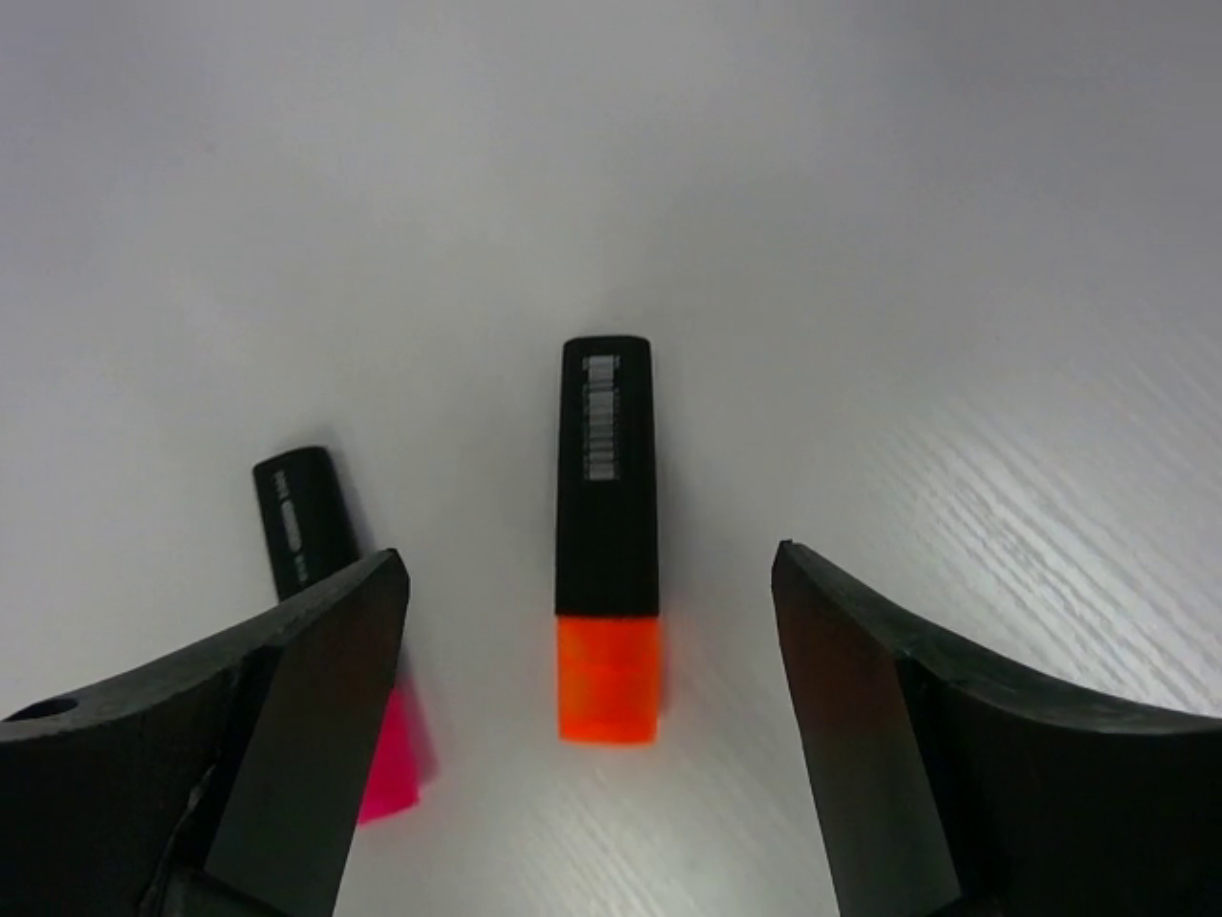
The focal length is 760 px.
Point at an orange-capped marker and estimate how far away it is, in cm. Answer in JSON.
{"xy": [608, 635], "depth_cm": 18.8}
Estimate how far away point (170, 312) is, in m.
0.237
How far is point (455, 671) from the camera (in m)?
0.210
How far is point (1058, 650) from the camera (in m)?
0.179
